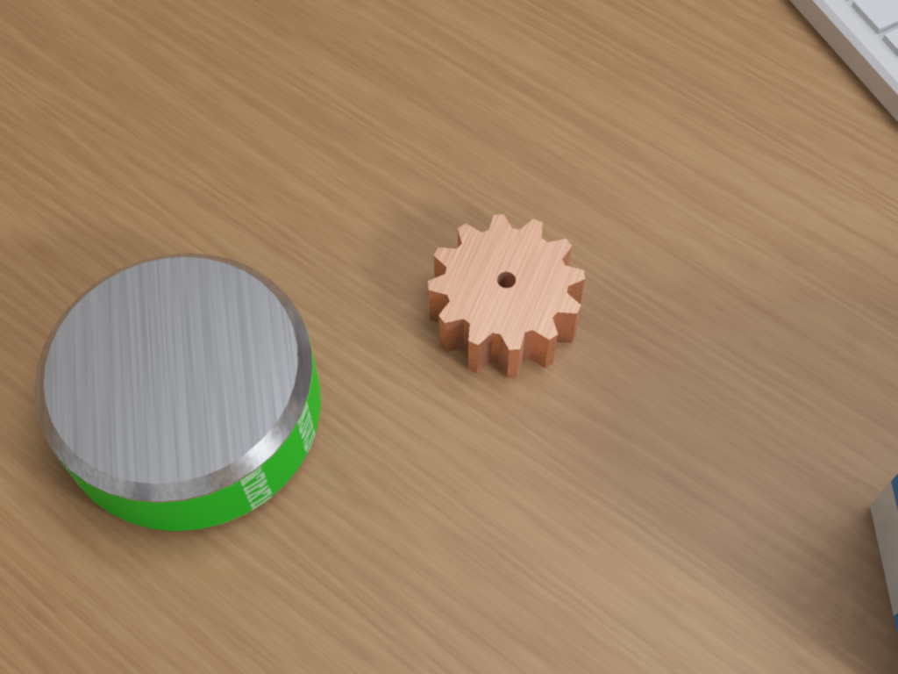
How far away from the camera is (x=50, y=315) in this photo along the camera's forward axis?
16.27 inches

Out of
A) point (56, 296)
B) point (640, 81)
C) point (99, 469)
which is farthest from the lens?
point (640, 81)

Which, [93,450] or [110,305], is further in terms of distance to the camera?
[110,305]

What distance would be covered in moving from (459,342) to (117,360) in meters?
0.111

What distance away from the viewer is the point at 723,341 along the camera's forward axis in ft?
1.335

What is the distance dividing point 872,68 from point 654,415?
0.164 meters

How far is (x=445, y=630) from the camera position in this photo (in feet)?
1.186

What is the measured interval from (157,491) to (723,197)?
8.87 inches

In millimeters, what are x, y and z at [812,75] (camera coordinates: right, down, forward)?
(140, -100, 461)

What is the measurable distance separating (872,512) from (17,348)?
0.939 feet

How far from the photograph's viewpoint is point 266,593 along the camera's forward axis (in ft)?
1.204

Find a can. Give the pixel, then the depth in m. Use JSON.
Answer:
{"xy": [180, 391], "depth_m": 0.360}

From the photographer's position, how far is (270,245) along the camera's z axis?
0.426 metres

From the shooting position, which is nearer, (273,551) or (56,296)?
(273,551)

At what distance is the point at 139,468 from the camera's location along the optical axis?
349mm

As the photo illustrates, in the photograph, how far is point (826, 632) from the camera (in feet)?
1.183

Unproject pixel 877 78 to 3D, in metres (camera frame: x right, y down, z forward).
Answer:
(0.160, -0.097, 0.448)

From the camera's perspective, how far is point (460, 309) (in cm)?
39.0
